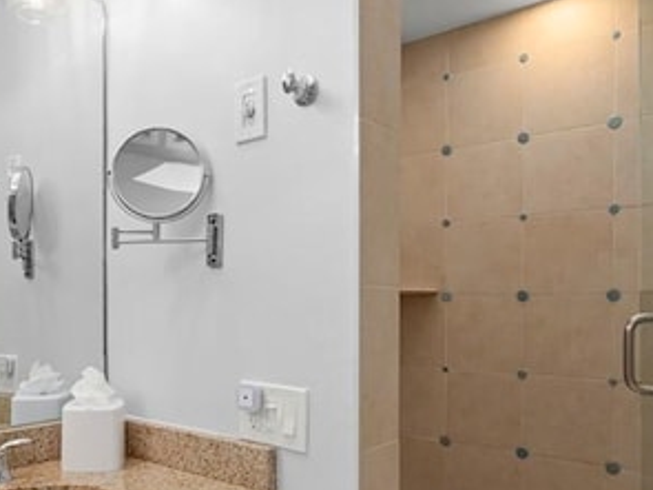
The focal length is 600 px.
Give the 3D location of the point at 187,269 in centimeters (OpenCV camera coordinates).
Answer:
(-35, 6, 143)

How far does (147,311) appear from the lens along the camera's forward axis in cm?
150

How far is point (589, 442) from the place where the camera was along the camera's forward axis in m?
2.35

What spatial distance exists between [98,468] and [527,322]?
1.82 meters

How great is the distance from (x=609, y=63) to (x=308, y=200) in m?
1.69

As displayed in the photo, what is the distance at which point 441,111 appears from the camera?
9.23ft

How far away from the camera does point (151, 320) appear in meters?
1.49

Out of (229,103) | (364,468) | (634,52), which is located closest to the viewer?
(364,468)

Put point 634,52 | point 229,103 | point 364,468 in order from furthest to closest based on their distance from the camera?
point 634,52
point 229,103
point 364,468

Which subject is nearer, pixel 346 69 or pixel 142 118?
pixel 346 69

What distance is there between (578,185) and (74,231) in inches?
73.7

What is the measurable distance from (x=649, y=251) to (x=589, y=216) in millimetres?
619

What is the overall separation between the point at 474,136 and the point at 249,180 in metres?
1.60

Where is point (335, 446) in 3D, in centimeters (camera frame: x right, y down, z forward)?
(1, 41, 117)

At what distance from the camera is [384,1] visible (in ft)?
4.30

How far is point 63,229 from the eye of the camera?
1.60 m

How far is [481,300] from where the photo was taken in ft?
8.66

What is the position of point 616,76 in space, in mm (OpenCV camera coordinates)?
(1036, -596, 2432)

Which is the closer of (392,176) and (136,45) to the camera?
(392,176)

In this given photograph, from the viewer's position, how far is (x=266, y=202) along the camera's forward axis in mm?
1320

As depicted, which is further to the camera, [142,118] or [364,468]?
[142,118]

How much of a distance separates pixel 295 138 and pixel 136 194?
449 millimetres

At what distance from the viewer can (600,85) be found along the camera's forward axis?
2460 millimetres
